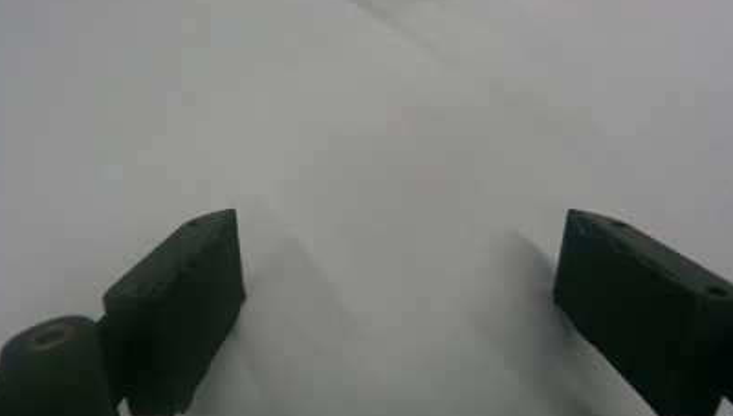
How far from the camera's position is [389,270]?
0.340 feet

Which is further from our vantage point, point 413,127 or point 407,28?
point 407,28

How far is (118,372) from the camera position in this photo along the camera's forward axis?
0.196 ft

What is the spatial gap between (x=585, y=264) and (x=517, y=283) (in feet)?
0.078

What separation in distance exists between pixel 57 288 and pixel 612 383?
138 mm

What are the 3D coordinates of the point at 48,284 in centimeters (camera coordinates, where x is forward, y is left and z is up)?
(10.1, 8.2, -2.0)

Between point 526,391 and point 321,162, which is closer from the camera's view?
point 526,391

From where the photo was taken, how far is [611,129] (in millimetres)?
128

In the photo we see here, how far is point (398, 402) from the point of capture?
88mm

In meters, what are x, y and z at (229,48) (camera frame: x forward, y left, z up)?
(0.145, 0.050, 0.058)

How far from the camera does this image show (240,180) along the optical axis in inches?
4.60

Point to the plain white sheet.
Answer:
(389, 154)

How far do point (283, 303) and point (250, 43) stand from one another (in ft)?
0.326

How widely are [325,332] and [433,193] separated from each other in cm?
4.9

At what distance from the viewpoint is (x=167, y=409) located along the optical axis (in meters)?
0.062

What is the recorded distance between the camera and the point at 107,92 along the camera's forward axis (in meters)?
0.134

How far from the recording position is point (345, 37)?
14.8 centimetres

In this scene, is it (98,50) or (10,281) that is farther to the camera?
(98,50)
